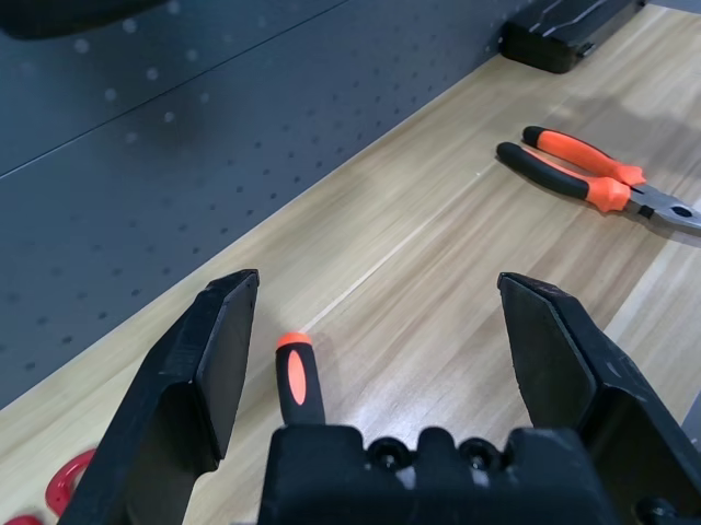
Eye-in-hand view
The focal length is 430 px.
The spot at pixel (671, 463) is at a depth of 6.6 centimeters.
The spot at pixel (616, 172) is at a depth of 31.7 centimeters.
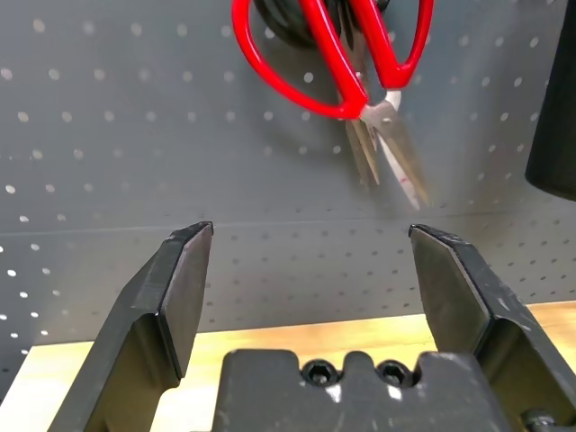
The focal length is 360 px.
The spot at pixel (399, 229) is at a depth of 29.3 centimeters.
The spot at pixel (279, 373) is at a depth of 6.0 centimeters.
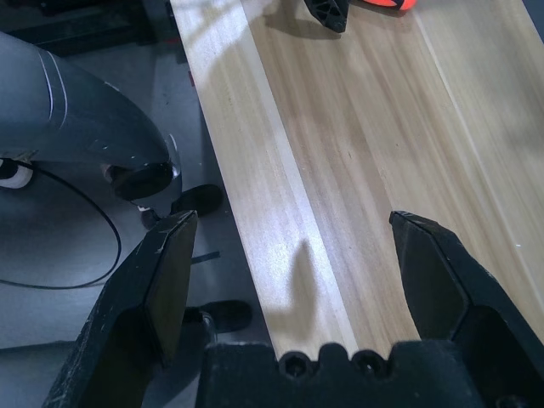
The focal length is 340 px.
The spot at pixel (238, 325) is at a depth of 74.0 centimeters.
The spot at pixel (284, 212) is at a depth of 23.6 centimeters.
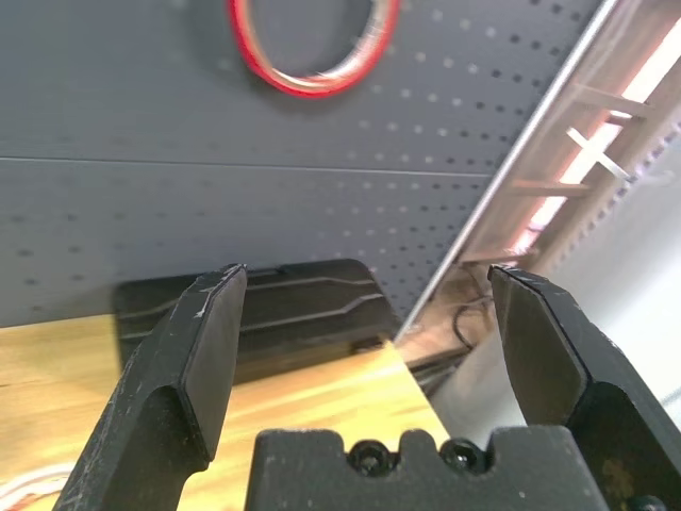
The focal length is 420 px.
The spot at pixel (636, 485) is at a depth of 7.0 centimeters.
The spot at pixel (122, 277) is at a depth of 28.5 centimeters.
